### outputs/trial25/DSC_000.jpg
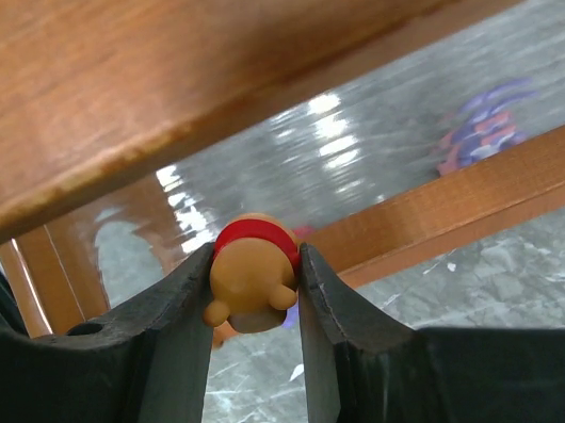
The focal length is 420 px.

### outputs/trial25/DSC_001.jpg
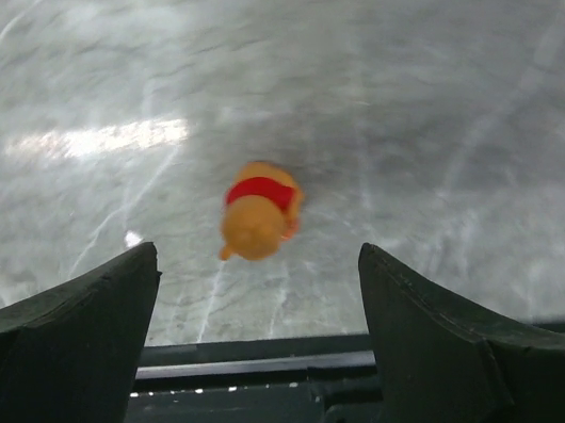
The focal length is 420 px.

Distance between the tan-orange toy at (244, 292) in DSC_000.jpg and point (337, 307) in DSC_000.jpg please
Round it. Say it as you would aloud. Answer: four centimetres
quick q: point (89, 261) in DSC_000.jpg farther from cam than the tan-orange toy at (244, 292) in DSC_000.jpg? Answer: yep
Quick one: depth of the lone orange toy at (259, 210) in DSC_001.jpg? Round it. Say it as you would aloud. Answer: sixteen centimetres
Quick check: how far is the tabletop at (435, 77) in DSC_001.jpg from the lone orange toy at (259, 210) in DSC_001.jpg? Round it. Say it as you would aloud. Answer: nine centimetres
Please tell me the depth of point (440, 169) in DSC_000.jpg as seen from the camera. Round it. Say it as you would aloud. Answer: thirty-one centimetres
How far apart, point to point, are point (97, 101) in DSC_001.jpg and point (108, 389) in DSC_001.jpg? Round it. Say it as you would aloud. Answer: twelve centimetres
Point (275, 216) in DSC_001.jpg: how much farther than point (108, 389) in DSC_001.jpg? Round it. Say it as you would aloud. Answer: six centimetres
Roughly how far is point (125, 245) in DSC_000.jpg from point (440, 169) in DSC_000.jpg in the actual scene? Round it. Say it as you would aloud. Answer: twenty-five centimetres
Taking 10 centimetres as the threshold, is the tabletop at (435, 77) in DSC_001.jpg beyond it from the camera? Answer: yep
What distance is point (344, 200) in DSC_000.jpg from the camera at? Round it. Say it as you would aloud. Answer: thirty-two centimetres
